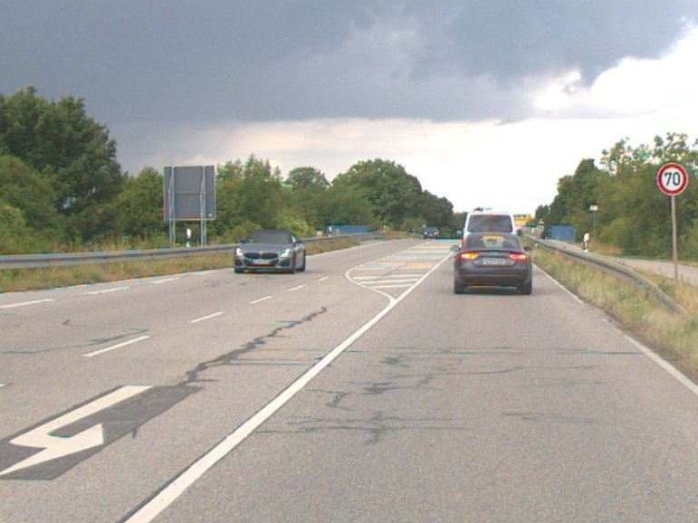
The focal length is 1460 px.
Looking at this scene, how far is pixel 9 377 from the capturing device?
14834 millimetres

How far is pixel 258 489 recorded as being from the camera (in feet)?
28.3

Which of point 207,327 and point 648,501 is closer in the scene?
point 648,501

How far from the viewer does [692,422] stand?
1158 centimetres

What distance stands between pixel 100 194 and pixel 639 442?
6586cm

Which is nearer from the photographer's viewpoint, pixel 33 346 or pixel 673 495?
pixel 673 495

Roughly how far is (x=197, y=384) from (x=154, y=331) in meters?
7.02

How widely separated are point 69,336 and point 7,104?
54833 mm

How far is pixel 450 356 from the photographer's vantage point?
56.8 feet

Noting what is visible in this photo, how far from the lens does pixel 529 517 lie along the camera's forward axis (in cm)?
779

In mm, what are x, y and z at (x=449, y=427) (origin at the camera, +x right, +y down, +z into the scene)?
(778, 1223, 11265)

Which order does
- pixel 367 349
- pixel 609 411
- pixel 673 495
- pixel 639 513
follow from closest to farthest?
1. pixel 639 513
2. pixel 673 495
3. pixel 609 411
4. pixel 367 349

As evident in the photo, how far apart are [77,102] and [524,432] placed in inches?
2575

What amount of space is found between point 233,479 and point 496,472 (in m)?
1.63

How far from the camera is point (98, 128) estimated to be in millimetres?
73205

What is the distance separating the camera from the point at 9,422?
11567 mm

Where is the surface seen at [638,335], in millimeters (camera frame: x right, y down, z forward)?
(4119, 1005, 20523)

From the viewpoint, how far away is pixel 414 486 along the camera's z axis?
8.73 meters

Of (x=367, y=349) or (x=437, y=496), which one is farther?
(x=367, y=349)

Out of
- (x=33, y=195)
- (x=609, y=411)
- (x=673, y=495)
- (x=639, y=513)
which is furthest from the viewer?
(x=33, y=195)

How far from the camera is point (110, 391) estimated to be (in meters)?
13.8

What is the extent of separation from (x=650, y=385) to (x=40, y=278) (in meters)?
24.6

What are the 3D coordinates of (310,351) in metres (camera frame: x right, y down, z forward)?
(-0.46, 1.05, 18.08)
